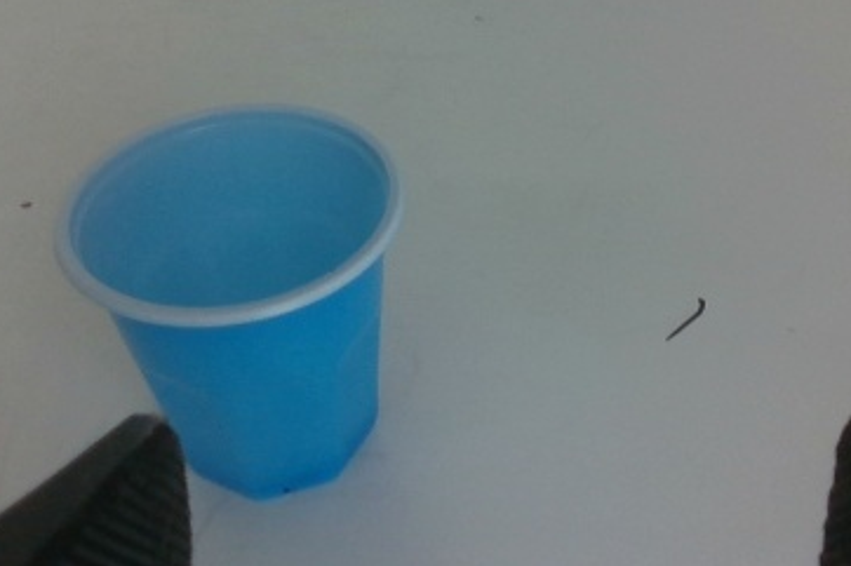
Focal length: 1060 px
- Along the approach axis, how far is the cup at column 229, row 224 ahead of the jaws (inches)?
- Around 5.8 in.
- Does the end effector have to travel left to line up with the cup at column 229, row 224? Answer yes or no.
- Yes.
